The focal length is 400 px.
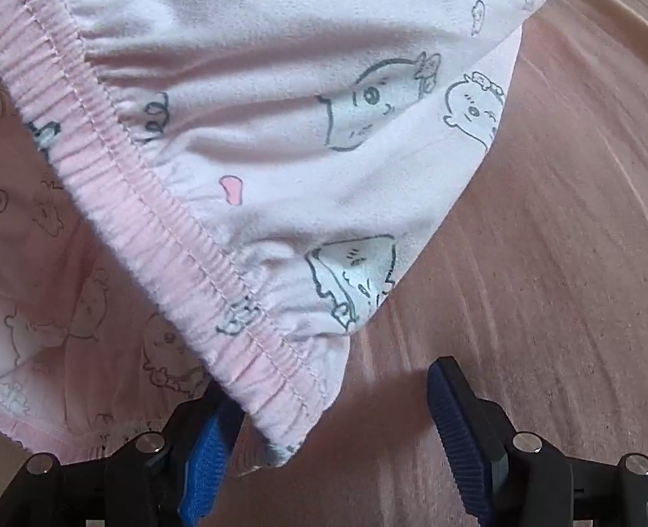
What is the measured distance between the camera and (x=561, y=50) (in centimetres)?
16.2

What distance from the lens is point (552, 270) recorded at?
116 mm

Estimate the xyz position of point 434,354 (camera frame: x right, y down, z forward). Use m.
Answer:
(0.035, 0.029, 0.121)

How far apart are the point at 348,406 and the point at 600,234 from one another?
0.105 metres

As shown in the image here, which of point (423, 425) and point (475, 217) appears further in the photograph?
point (475, 217)

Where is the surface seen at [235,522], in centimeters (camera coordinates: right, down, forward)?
(-3.2, 9.2, 11.7)

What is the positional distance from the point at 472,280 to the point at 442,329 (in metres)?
0.020

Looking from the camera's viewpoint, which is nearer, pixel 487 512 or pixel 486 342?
pixel 487 512

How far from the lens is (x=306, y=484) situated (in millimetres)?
115

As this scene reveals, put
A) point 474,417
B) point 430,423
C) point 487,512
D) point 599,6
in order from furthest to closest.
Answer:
1. point 599,6
2. point 430,423
3. point 474,417
4. point 487,512

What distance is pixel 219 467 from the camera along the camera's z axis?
87 mm

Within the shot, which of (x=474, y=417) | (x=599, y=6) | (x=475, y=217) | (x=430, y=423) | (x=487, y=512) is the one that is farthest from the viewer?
(x=599, y=6)

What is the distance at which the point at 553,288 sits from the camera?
4.48 inches

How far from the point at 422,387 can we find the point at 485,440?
0.044 meters

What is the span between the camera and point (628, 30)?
0.149 metres

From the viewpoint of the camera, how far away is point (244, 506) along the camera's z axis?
0.390 feet

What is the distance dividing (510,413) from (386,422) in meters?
0.038

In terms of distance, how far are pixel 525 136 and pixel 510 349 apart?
3.59 inches

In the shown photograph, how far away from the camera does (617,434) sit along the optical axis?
0.277ft

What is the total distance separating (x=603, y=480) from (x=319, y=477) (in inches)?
3.36

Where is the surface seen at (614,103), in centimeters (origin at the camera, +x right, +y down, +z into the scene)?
(13.1, -7.3, 13.4)

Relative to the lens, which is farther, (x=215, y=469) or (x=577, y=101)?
(x=577, y=101)

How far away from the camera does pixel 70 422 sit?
138 millimetres
